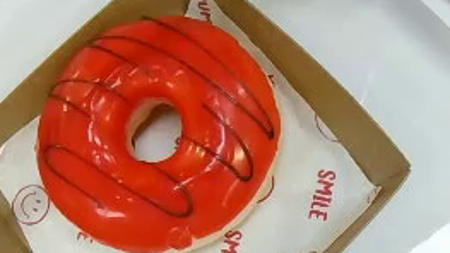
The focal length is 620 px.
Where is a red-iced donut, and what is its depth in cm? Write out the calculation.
Pixel: (136, 205)
Edges: (73, 221), (244, 51)
Span in pixels = √((244 - 73)² + (221 - 51)²) = 241 px
Physical span ≈ 8.9 cm
Distance from the camera = focal length · physical span / span in pixels = 620 · 8.9 / 241 = 22.9 cm
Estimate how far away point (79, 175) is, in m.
0.221
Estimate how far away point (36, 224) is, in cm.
25.7
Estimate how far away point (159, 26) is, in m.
0.227
